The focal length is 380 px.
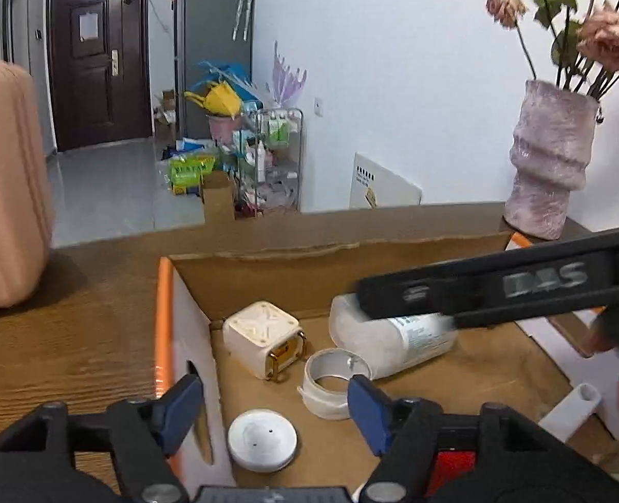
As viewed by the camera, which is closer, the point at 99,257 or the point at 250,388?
the point at 250,388

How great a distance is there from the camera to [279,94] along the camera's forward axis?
2.16m

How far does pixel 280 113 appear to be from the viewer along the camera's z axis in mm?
1888

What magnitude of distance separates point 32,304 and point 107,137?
14.341ft

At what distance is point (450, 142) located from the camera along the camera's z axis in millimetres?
1011

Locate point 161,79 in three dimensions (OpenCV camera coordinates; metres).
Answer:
(-1.638, -2.003, 3.845)

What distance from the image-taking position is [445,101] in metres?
1.00

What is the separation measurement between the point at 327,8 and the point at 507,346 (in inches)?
66.18

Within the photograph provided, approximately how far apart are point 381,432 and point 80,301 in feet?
1.05

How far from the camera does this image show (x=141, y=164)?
127.35 inches

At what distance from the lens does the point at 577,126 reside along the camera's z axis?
43.1 centimetres

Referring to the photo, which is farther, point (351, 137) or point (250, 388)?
point (351, 137)

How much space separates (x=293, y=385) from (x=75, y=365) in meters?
0.17

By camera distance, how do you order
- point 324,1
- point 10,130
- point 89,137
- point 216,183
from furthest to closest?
point 89,137, point 216,183, point 324,1, point 10,130

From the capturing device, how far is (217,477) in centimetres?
15.8

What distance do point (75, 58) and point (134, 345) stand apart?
4.49 meters

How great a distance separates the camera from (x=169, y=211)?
7.643 ft

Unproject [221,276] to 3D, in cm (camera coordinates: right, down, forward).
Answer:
(-6.4, 1.8, 27.5)

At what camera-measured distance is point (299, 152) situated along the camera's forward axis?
199.4cm

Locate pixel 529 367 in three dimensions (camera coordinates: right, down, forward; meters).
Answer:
(0.193, 0.094, 0.282)

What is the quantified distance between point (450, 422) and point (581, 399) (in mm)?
229

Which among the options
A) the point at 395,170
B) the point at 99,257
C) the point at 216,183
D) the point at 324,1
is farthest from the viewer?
the point at 216,183

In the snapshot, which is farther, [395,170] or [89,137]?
[89,137]
